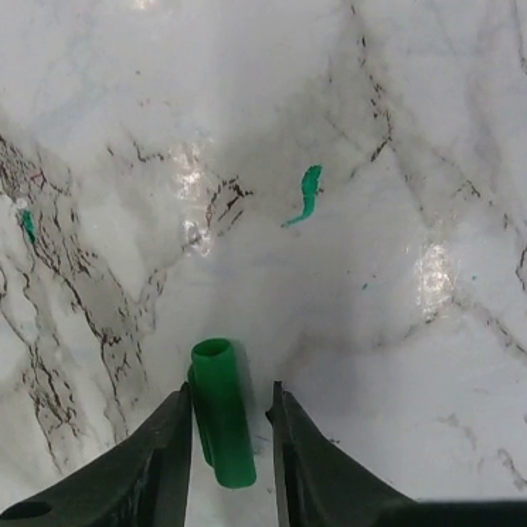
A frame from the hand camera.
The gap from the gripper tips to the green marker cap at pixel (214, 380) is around 0.012 m.
